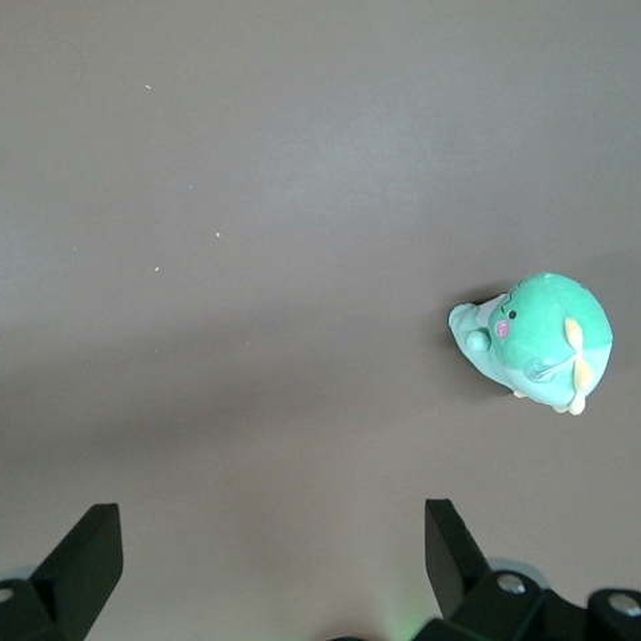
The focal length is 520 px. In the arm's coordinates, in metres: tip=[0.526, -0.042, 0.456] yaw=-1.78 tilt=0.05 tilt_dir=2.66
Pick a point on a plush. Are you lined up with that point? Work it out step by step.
Plush: at (540, 339)
Where the gripper would land: (300, 309)
Gap right in the picture ≈ 0.214 m
Gap up in the picture ≈ -0.007 m
Picture right, in the arm's axes = (cos(yaw), sin(yaw)) = (cos(-1.78), sin(-1.78)) = (-0.208, -0.978)
Picture up, in the arm's axes = (-sin(yaw), cos(yaw)) = (0.978, -0.208)
Move = gap right × picture right + gap up × picture up = 0.214 × (-0.208, -0.978) + (-0.007) × (0.978, -0.208) = (-0.051, -0.208) m
New position = tip + move = (0.526, -0.042) + (-0.051, -0.208) = (0.475, -0.250) m
Length of the move = √((-0.051)² + (-0.208)²) = 0.214 m
Lined up (within 0.02 m)? 0.214 ≥ 0.02, so no
